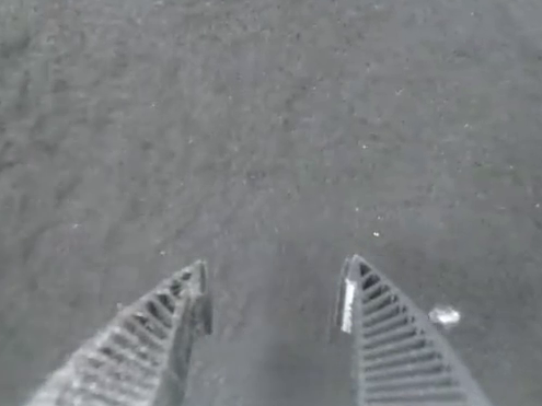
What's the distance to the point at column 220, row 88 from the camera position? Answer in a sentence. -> From where the picture was taken, the point at column 220, row 88 is about 173 mm away.
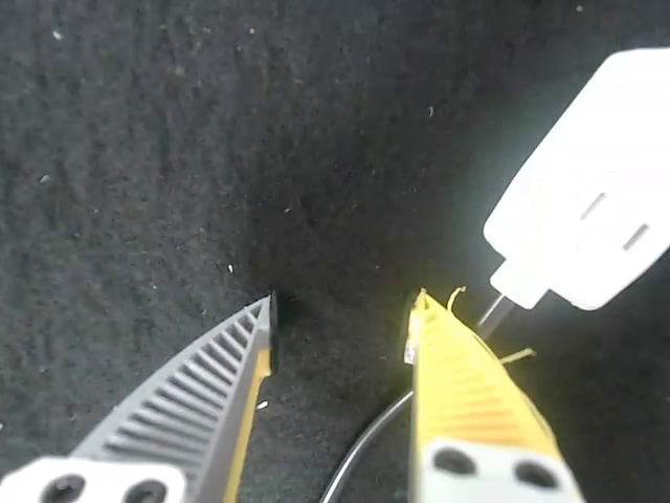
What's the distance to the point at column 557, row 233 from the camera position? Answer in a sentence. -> From where the picture was taken, the point at column 557, row 233 is about 104 mm away.
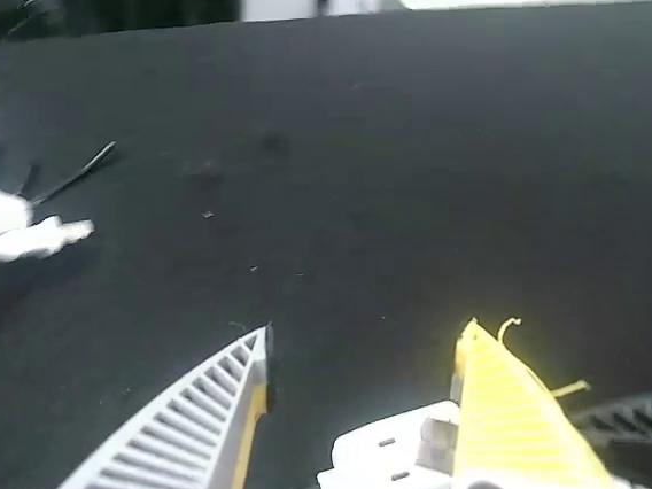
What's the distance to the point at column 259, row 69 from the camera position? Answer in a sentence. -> From where the picture was taken, the point at column 259, row 69 is about 393 mm away.
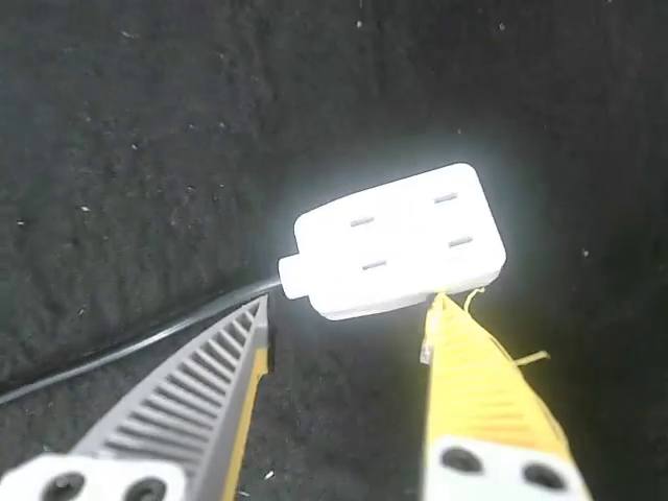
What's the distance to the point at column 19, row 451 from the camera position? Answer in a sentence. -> From where the picture was taken, the point at column 19, row 451 is about 157 mm away.
